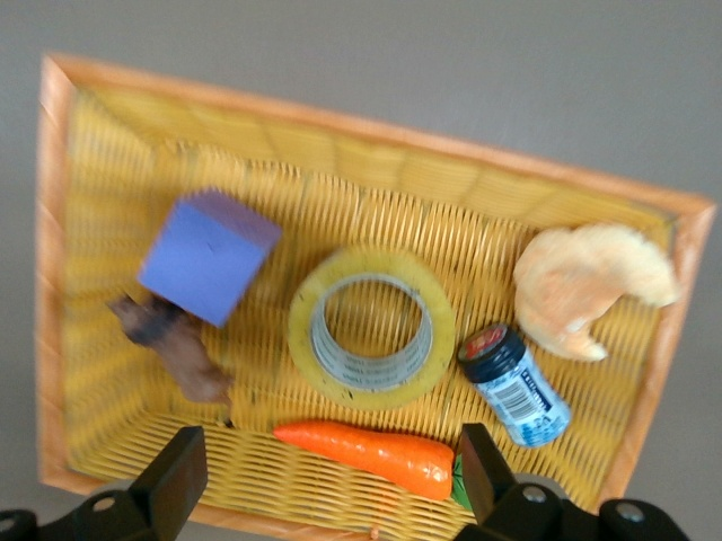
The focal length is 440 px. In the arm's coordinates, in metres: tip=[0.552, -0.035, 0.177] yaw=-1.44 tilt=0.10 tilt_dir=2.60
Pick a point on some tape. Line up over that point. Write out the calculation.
Tape: pixel (370, 326)
Where the gripper would land: (361, 308)
Gap right in the image ≈ 0.007 m
Gap up in the image ≈ -0.014 m
Image right, in the arm's axes = (cos(yaw), sin(yaw)) = (cos(-1.44), sin(-1.44)) = (0.130, -0.991)
Image up, in the arm's axes = (-sin(yaw), cos(yaw)) = (0.991, 0.130)
Move = gap right · image right + gap up · image up = 0.007 · (0.130, -0.991) + (-0.014) · (0.991, 0.130) = (-0.013, -0.009) m
New position = tip + move = (0.552, -0.035) + (-0.013, -0.009) = (0.539, -0.044) m
Distance to move = √((-0.013)² + (-0.009)²) = 0.016 m
Lined up before the move (within 0.02 m)? 0.016 < 0.02, so yes
